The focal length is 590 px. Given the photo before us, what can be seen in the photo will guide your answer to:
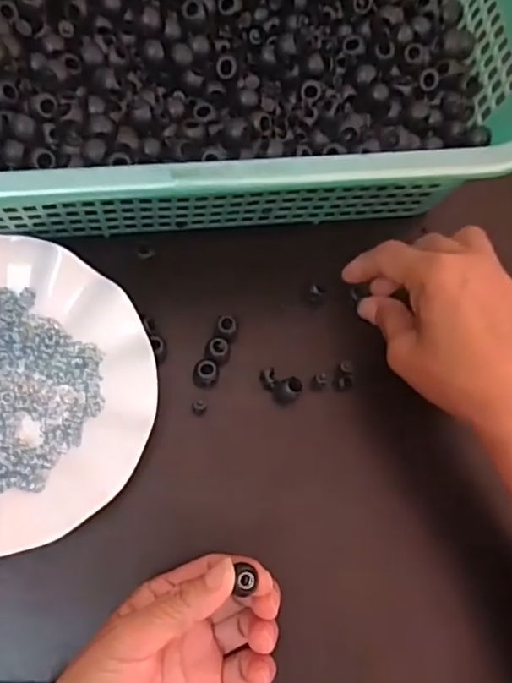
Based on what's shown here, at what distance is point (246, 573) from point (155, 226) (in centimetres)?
22.5

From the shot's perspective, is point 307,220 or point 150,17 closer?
point 150,17

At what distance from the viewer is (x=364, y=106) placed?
1.275 feet

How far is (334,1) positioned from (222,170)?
153 millimetres

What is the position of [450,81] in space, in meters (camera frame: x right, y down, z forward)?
(0.120, -0.159, 0.403)

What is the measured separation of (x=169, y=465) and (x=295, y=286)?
0.145 m

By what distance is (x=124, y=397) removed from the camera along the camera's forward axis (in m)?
0.346

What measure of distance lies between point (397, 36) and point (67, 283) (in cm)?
25.3

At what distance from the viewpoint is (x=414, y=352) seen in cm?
33.0

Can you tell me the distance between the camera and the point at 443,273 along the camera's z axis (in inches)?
12.80

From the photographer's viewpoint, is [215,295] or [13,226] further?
[215,295]

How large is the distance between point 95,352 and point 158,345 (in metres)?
0.039

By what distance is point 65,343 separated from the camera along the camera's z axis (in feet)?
1.177

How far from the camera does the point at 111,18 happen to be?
0.360 metres

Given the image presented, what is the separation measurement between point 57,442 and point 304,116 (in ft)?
0.777

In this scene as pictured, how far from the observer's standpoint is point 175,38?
360mm

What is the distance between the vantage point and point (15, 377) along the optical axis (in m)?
0.346

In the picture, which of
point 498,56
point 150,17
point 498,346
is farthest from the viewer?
point 498,56

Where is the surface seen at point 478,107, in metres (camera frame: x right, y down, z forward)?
(0.139, -0.145, 0.407)

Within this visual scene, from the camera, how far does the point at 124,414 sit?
0.342 metres

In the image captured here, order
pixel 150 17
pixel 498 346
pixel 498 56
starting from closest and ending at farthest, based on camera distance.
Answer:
pixel 498 346, pixel 150 17, pixel 498 56

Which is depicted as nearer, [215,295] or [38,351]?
[38,351]

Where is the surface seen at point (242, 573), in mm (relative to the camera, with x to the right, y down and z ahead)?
(-7, 111, 269)
